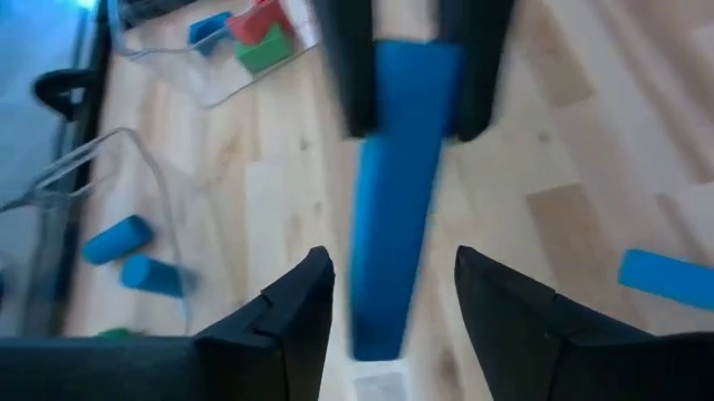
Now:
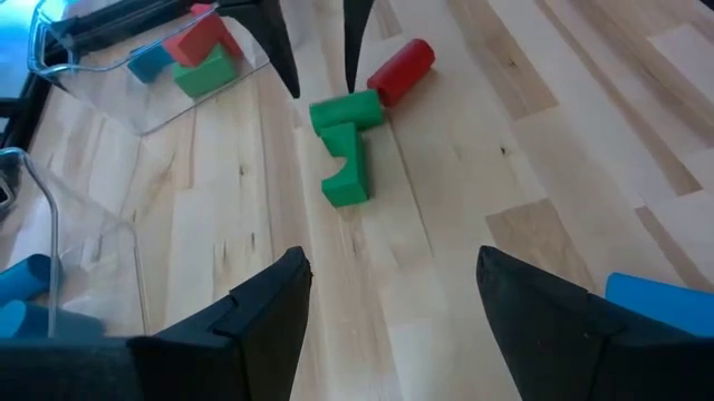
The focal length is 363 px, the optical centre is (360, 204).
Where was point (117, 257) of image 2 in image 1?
[199, 219]
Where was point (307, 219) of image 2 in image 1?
hidden
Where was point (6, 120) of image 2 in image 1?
[82, 90]
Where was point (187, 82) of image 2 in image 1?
[248, 60]
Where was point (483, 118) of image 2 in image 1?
[526, 105]
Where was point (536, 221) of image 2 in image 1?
[567, 201]
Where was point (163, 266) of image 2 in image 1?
[240, 228]
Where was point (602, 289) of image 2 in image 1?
[619, 263]
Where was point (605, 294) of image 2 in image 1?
[620, 269]
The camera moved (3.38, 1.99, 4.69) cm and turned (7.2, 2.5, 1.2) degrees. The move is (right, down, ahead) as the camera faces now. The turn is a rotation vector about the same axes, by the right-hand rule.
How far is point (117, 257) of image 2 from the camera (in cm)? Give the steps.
Match in image 1: (199, 219)
Lens distortion: small
Corrected for the turn = (199, 219) rotated by (-7.2, -2.5, -1.2) degrees = (178, 270)
Shift in x = 178 - 117 = 61 px
Pixels from centre = 178 - 360 = -182 px
Depth = (focal length · move right - pixels from centre · move ahead) / shift = (363 · 3.38 - (-182) · 4.69) / 61 = (1226.94 - (-853.58)) / 61 = 2080.52 / 61 = 34.1 cm
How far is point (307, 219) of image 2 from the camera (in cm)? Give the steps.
Match in image 1: hidden, so can't triangulate
Depth ≈ 29.7 cm
